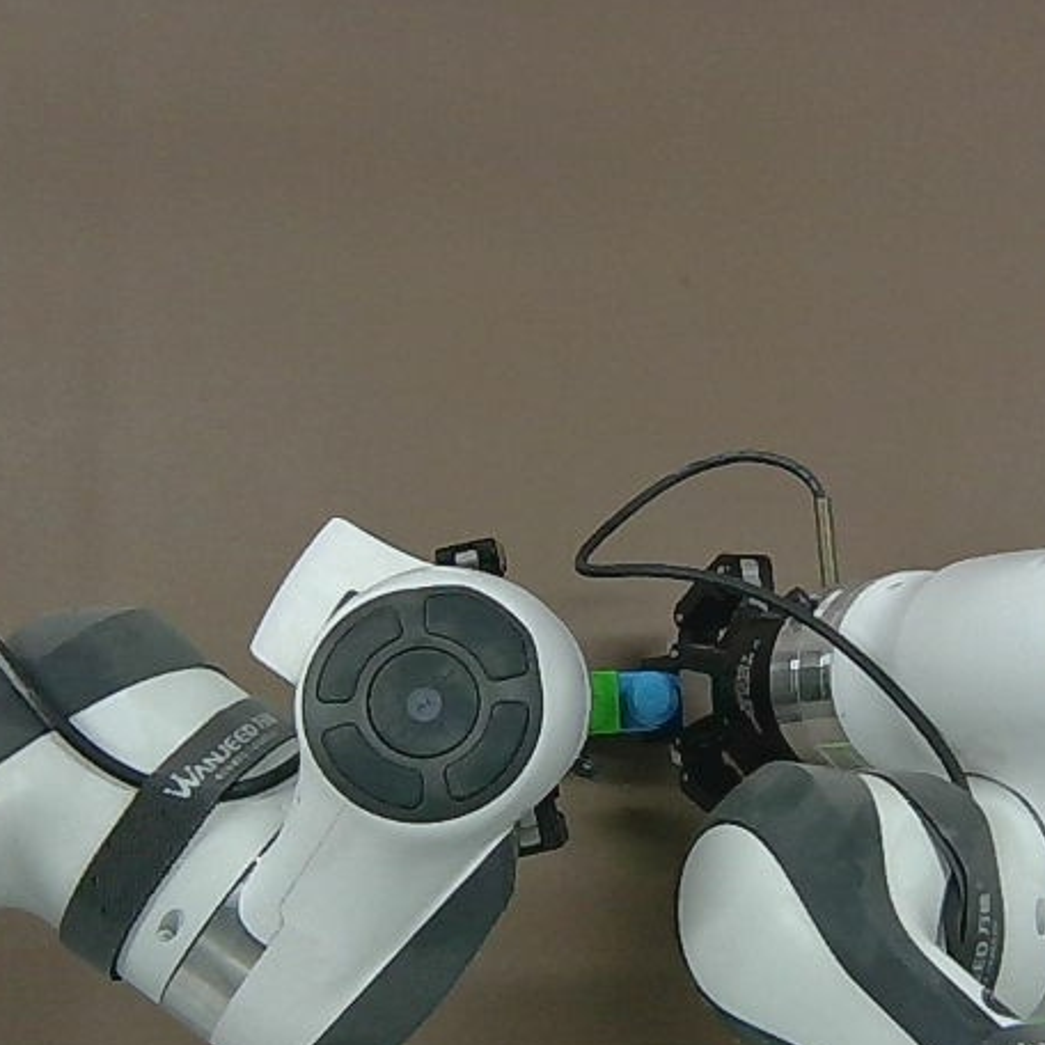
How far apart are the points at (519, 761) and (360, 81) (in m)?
0.57
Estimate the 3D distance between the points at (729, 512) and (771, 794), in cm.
36.1
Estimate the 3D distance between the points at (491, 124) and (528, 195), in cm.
4.6
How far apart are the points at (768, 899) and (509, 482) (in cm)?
41.9
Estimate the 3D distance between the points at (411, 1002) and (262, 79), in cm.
60.4
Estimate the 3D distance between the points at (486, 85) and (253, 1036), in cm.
59.3
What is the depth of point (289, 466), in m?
0.87
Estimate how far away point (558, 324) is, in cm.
87.9
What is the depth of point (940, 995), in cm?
46.3
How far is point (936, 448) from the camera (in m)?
0.87
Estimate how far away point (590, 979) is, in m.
0.84
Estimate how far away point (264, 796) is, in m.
0.49
